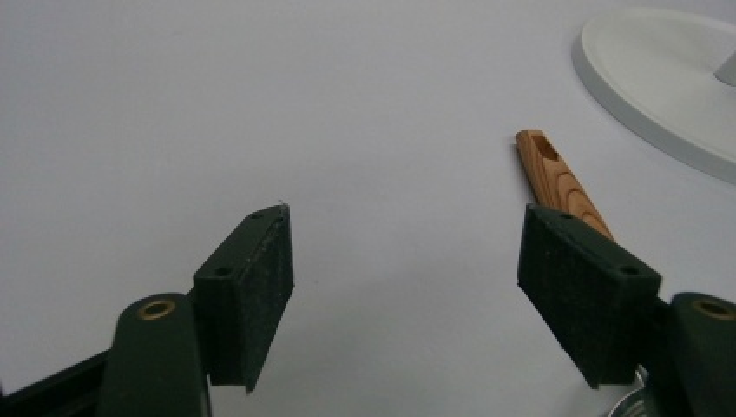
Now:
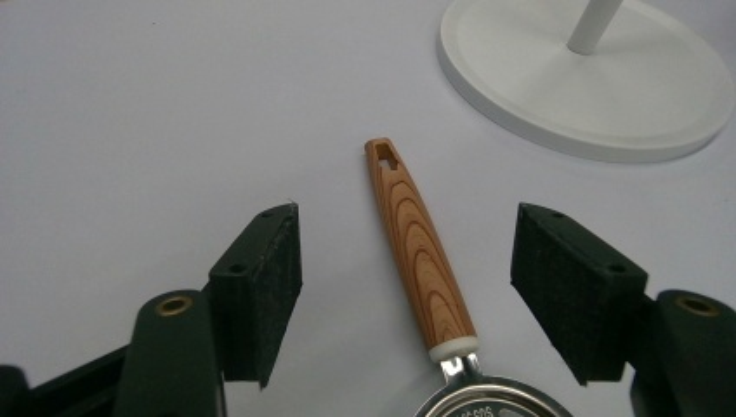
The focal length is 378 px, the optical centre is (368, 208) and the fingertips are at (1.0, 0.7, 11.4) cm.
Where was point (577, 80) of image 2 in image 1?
[728, 108]
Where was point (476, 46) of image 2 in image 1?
[619, 61]
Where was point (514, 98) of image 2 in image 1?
[666, 116]
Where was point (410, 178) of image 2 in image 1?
[570, 171]
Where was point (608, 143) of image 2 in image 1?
out of view
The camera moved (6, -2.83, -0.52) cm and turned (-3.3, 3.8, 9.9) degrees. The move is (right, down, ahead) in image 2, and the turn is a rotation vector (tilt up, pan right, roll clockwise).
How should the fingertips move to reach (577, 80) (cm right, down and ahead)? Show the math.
In image 1: (728, 108)
Lens distortion: small
With the camera's turn undone = (728, 108) rotated by (3.3, -3.8, -9.9) degrees = (667, 34)
Shift in x = 667 - 577 = 90 px
Pixels from centre = 667 - 368 = 299 px
Depth = (focal length * move right - pixels from centre * move ahead) / shift = (378 * 6 - 299 * (-0.52)) / 90 = (2268 - (-155.48)) / 90 = 2423.48 / 90 = 26.9 cm
Right of the camera ≈ 15.0 cm
Down from the camera ≈ -9.2 cm
From the fingertips = (right, down, depth) - fingertips = (15.0, -9.2, 26.9) - (1.0, 0.7, 11.4) = (14.0, -9.9, 15.5) cm
Between the fingers? no
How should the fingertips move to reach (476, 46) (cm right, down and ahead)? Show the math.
In image 1: (619, 61)
Lens distortion: small
With the camera's turn undone = (619, 61) rotated by (3.3, -3.8, -9.9) degrees = (561, 3)
Shift in x = 561 - 476 = 85 px
Pixels from centre = 561 - 368 = 193 px
Depth = (focal length * move right - pixels from centre * move ahead) / shift = (378 * 6 - 193 * (-0.52)) / 85 = (2268 - (-100.36)) / 85 = 2368.36 / 85 = 27.9 cm
Right of the camera = (x - centre x) * depth / focal length = (476 - 368) * 27.9 / 378 = 8.0 cm
Down from the camera = (y - centre y) * depth / focal length = (46 - 208) * 27.9 / 378 = -12.0 cm
From the fingertips = (right, down, depth) - fingertips = (8.0, -12.0, 27.9) - (1.0, 0.7, 11.4) = (7.0, -12.7, 16.5) cm
Between the fingers? no
